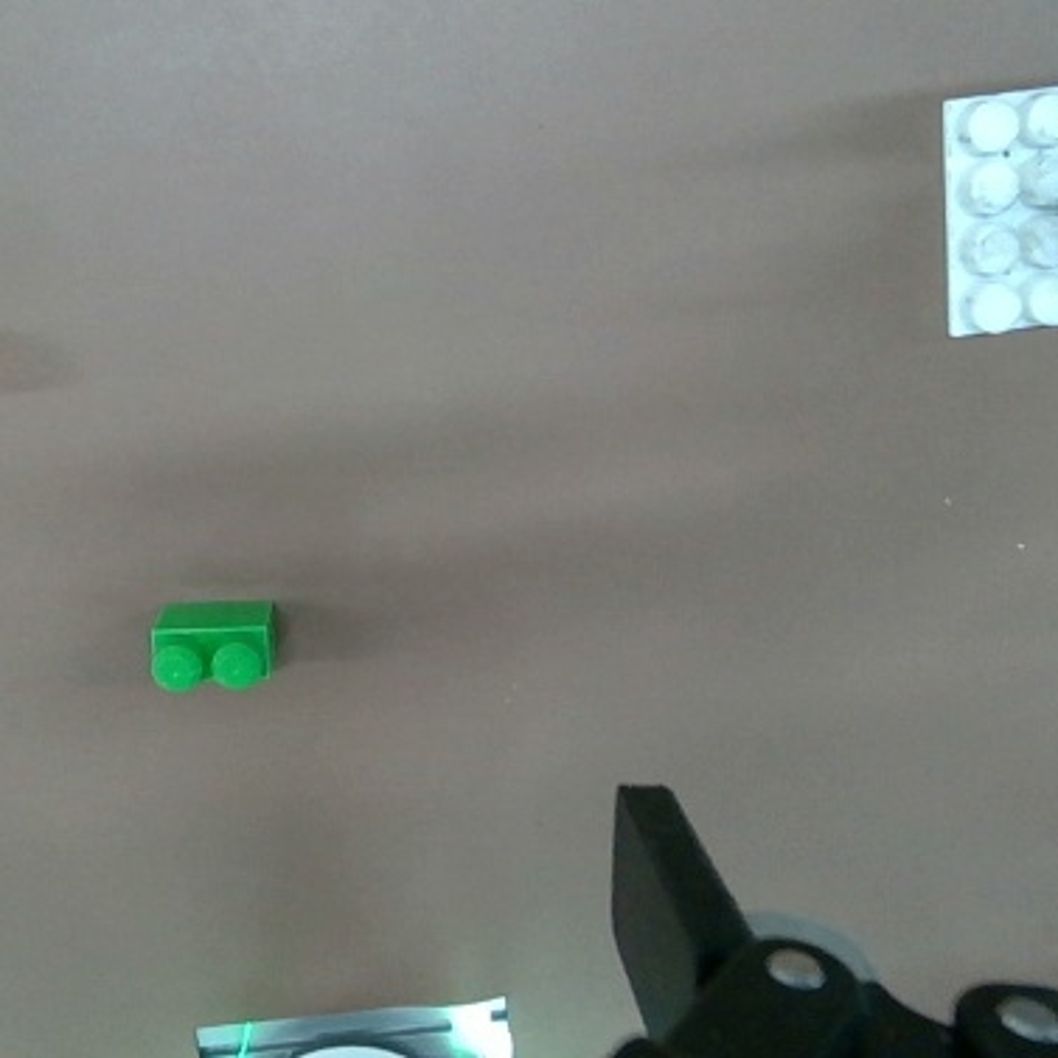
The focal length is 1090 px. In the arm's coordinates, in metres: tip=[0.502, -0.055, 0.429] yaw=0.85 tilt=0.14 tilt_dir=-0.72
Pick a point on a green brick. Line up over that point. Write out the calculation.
Green brick: pixel (211, 641)
Where the gripper would land: (348, 328)
Gap right in the image ~ -0.074 m
Gap up in the image ~ -0.158 m
Image right, in the arm's axes = (cos(yaw), sin(yaw)) = (cos(0.85), sin(0.85)) = (0.660, 0.751)
Image up, in the arm's axes = (-sin(yaw), cos(yaw)) = (-0.751, 0.660)
Move = gap right * image right + gap up * image up = -0.074 * (0.660, 0.751) + (-0.158) * (-0.751, 0.660) = (0.070, -0.160) m
Target = tip + move = (0.502, -0.055) + (0.070, -0.160) = (0.572, -0.215) m
Length of the move = sqrt(0.070**2 + (-0.160)**2) = 0.175 m
Lined up already (within 0.02 m)? 0.175 >= 0.02, so no
